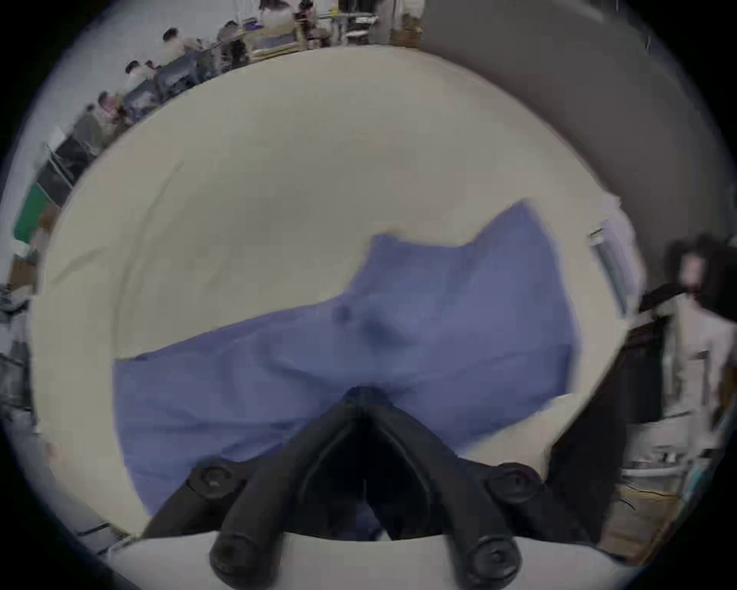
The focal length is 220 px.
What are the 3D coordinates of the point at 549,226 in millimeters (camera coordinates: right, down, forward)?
(269, -103, 241)

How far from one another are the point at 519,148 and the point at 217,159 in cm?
55.8

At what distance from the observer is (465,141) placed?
0.283 metres

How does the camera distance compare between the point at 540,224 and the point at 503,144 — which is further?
the point at 503,144

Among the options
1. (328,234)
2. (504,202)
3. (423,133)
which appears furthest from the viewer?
(423,133)

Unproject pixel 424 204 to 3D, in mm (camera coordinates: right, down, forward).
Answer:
(61, -101, 222)

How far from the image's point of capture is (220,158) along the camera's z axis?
0.791 feet

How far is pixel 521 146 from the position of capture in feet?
1.034

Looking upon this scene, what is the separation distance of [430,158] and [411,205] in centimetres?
10.2

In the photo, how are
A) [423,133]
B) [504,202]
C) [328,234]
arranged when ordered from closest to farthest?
[328,234] < [504,202] < [423,133]

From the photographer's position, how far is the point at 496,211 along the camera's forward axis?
23.1 centimetres

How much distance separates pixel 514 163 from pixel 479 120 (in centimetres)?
15.1

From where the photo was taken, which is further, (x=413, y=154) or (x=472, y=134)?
(x=472, y=134)

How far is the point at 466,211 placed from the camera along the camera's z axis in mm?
222

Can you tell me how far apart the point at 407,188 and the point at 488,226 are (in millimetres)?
104

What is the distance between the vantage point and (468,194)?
23.3 centimetres

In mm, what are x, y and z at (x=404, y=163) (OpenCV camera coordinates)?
(46, -168, 243)

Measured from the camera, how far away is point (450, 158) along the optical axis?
0.849 ft

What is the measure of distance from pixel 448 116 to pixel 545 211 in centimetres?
25.6

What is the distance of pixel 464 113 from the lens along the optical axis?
1.088 feet

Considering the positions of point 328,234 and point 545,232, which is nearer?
point 328,234

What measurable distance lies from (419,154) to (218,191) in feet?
0.907

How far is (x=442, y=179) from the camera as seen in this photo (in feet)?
0.783
